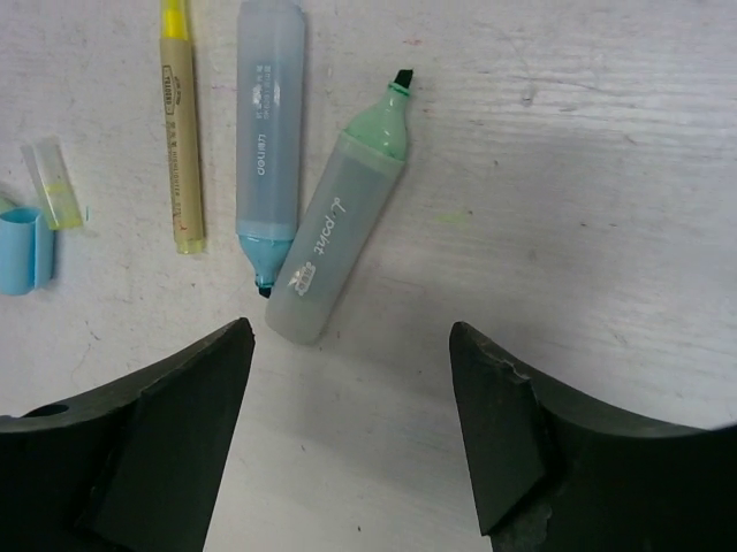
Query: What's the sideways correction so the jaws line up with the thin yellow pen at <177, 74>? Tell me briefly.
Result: 65 mm left, roughly.
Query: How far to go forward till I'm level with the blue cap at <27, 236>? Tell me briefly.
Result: About 64 mm, forward only.
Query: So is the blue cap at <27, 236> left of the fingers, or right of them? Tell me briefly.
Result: Confirmed: left.
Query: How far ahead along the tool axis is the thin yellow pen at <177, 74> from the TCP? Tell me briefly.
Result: Looks like 83 mm.
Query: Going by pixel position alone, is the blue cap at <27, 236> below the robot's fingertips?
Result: No.
